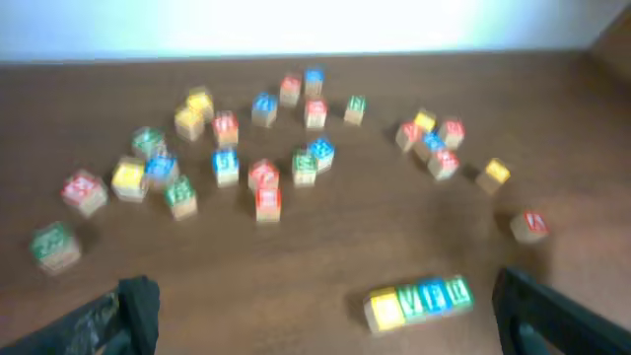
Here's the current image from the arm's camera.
How far in front of the tool tip does the yellow block at column 385, row 301 sit along the approach axis, ignoring sideways offset? Answer: The approach depth from the fingertips to the yellow block at column 385, row 301 is about 186 mm.
Which horizontal and vertical shift centers the end effector on the yellow block at column 385, row 301? Answer: Getting the TCP in line with the yellow block at column 385, row 301 takes 76 mm right and 205 mm down.
